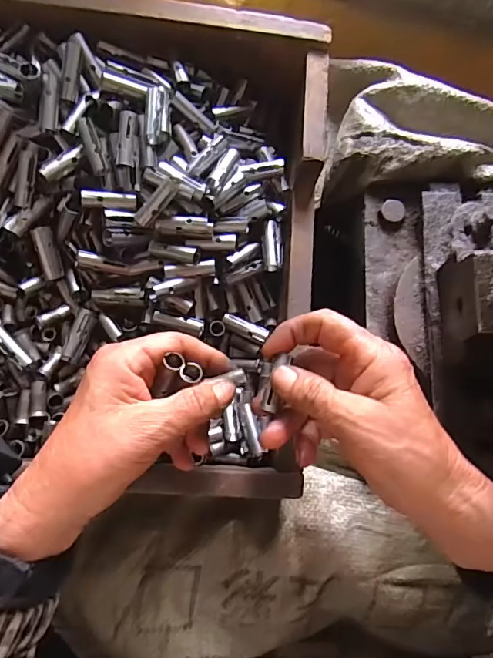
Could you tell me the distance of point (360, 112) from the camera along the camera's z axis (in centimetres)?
38.7

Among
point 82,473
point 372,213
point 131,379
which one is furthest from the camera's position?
point 372,213

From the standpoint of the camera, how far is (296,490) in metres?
0.315

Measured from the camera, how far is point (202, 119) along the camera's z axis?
1.138ft

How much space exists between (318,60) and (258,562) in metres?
0.372

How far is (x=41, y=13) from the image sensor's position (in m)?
0.332

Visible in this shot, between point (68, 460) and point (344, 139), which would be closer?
point (68, 460)

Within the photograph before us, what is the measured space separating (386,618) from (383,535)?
0.063 meters

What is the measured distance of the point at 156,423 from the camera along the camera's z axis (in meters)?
0.245

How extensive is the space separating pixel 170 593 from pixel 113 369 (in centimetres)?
19.0

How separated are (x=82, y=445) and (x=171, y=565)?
158 millimetres

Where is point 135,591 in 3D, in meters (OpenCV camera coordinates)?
(-0.080, 0.189, 0.341)

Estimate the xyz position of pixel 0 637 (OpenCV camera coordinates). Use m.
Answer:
(-0.121, 0.151, 0.232)

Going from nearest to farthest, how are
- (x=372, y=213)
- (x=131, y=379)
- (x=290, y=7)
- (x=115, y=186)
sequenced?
(x=131, y=379) → (x=115, y=186) → (x=372, y=213) → (x=290, y=7)

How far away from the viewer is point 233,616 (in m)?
0.346

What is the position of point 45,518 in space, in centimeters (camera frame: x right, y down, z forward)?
(-9.8, 9.3, 23.2)

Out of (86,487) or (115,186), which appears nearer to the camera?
(86,487)

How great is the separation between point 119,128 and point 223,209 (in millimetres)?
88

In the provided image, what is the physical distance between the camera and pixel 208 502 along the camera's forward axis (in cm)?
36.7

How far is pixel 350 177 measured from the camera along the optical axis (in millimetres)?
388

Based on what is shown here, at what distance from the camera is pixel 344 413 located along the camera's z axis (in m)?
0.246

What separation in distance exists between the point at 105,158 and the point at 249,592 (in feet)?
1.080

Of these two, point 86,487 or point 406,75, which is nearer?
point 86,487
